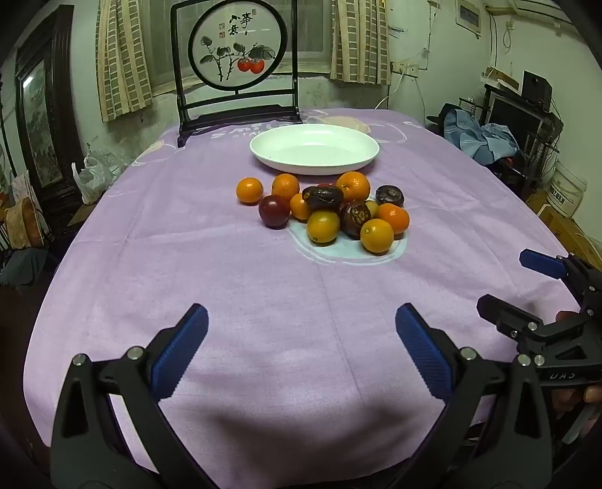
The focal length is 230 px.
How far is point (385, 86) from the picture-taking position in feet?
3.654

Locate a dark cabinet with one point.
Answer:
(41, 124)

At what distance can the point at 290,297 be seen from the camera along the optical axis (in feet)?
0.704

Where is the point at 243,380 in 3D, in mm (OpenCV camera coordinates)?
(-44, 110, 151)

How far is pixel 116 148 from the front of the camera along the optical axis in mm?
1038

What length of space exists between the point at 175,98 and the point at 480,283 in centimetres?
146.2

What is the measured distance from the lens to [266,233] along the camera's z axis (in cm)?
28.1

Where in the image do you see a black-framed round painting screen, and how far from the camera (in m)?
(237, 56), 0.477 m

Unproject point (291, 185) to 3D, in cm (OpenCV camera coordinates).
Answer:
(-1.2, -7.2, 30.7)

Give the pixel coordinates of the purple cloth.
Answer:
(263,293)

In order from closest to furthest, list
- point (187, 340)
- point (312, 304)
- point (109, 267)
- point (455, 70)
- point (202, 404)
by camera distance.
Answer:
point (187, 340) → point (202, 404) → point (312, 304) → point (109, 267) → point (455, 70)

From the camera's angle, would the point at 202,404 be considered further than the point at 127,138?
No

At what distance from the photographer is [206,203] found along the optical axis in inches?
13.01

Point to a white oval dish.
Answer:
(354, 160)

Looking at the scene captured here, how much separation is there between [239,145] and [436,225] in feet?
1.456

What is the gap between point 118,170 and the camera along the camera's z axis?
989mm

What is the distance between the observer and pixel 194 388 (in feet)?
0.465

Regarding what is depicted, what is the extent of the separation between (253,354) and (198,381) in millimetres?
53

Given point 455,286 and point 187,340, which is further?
point 455,286

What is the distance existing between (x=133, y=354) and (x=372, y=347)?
0.560 ft

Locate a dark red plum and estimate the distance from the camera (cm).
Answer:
(274,211), 27.3 cm

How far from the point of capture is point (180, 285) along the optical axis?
0.728ft
